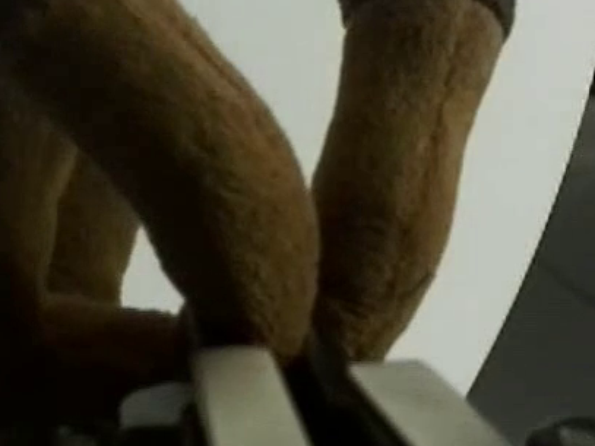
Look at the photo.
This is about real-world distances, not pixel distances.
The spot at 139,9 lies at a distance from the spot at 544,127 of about 35.5 cm.
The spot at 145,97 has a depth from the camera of 12.5 cm.
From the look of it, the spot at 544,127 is 46.0 cm from the camera.
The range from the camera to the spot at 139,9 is 12.5 cm.
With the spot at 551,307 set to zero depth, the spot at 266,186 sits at -95.1 cm.
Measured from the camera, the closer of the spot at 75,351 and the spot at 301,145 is the spot at 75,351.
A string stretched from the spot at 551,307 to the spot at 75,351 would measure 97.0 cm.
